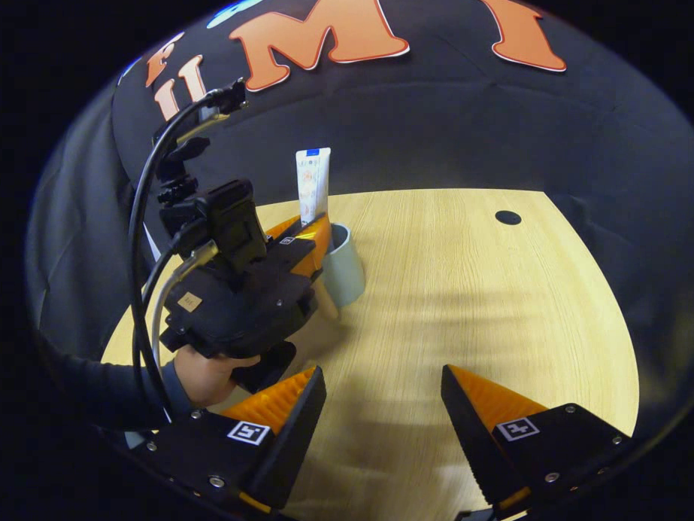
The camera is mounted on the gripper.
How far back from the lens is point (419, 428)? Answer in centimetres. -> About 16.2 centimetres
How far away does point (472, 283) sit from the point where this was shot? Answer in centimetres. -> About 28.3 centimetres
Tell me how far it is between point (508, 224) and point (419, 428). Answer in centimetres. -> About 38.2 centimetres
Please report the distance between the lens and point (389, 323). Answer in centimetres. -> About 27.3 centimetres
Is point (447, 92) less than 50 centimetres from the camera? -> Yes
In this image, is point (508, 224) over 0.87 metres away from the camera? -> No
